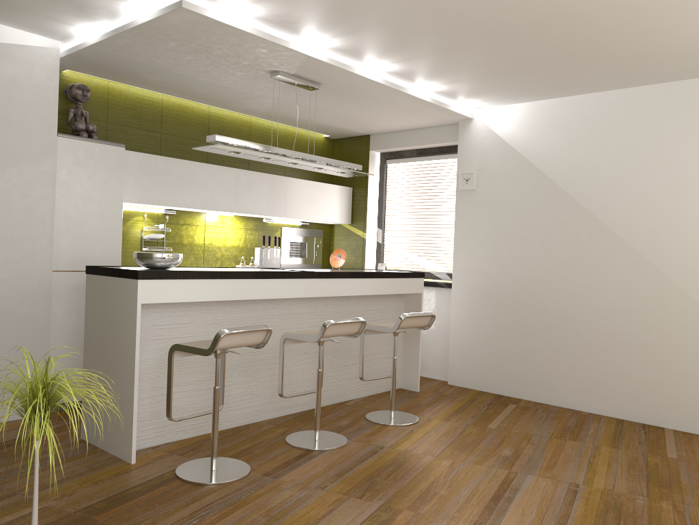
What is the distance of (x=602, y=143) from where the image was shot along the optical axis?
5.17 meters

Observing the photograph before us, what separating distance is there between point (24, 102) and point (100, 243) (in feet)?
3.74

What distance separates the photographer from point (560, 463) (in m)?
3.86

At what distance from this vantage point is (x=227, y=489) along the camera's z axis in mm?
3224

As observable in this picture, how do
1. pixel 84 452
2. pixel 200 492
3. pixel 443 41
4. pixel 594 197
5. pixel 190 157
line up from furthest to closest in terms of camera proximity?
pixel 190 157 → pixel 594 197 → pixel 443 41 → pixel 84 452 → pixel 200 492

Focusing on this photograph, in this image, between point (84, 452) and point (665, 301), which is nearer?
point (84, 452)

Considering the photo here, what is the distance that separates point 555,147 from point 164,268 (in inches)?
140

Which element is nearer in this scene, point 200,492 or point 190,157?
point 200,492

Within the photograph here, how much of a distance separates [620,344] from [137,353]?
3812mm

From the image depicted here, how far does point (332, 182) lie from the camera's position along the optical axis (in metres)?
7.39

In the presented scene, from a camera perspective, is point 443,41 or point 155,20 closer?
point 155,20

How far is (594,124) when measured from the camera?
17.1 ft

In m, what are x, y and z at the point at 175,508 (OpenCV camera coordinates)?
(-0.85, 1.20, 2.96)

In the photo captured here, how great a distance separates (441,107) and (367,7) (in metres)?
2.13

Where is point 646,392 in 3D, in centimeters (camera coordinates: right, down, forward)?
(241, 106, 491)

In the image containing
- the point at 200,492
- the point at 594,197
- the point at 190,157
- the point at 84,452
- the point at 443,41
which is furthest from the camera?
the point at 190,157

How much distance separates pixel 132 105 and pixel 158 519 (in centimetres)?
378

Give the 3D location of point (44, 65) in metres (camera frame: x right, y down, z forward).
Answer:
(-2.20, -1.42, 4.37)

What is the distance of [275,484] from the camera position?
333 centimetres

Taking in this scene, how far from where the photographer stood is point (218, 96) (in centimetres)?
554

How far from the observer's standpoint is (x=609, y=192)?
5129 millimetres

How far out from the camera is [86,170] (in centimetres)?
463

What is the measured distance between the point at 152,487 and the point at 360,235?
4.32 meters
